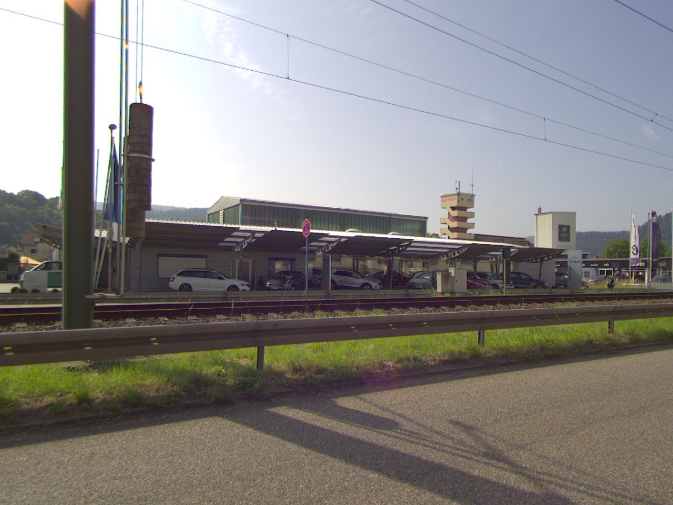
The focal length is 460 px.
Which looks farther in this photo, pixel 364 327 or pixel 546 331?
pixel 546 331

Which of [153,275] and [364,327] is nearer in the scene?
[364,327]

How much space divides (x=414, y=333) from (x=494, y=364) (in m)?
1.62

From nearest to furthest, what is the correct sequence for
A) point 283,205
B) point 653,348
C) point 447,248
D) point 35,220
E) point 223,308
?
point 653,348 → point 223,308 → point 35,220 → point 447,248 → point 283,205

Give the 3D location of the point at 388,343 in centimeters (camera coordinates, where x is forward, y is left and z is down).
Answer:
(739, -81, 139)

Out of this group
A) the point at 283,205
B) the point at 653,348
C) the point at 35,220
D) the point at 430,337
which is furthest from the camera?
the point at 283,205

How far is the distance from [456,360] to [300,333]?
7.93ft

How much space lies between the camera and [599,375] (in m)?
6.54

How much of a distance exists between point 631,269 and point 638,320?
7022cm

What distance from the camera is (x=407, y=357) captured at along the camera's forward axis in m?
6.61

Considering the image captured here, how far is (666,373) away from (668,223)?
5896 cm

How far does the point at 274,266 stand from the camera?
33.0m

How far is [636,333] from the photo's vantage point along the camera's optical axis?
9713 millimetres

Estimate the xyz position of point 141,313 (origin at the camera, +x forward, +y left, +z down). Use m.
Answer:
(9.36, 4.04, 1.21)

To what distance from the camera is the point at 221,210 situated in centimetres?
4842

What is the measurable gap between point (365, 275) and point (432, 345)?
80.2 ft

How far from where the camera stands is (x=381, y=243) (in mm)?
34860

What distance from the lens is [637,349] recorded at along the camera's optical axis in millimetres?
8709

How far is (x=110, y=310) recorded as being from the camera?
9.06 metres

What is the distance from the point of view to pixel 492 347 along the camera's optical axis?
7.46 metres

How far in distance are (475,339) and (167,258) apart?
24.3 meters

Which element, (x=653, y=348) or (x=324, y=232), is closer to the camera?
(x=653, y=348)

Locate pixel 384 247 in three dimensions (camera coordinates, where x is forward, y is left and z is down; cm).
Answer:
(3559, -360, -34)
